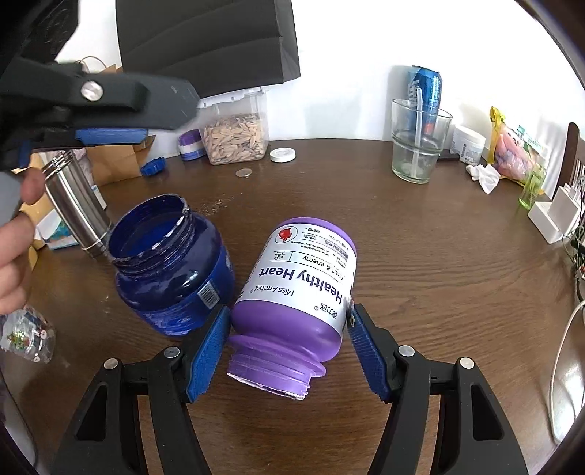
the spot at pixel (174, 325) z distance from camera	12.6 centimetres
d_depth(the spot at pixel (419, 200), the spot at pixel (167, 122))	18.3 centimetres
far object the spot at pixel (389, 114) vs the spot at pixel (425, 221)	the spot at pixel (389, 114)
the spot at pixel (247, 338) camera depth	9.9 centimetres
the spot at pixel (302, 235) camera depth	13.3 centimetres
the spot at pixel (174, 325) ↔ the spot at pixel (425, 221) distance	25.5 centimetres
